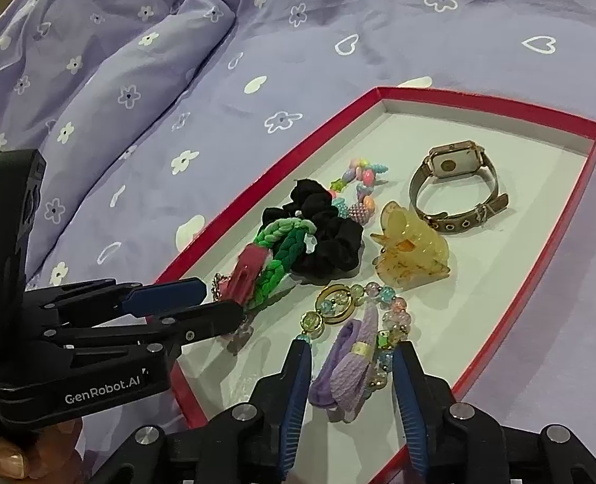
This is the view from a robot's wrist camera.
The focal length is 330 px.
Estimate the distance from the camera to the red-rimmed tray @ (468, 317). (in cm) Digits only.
13.8
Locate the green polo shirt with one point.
No green polo shirt in this image.
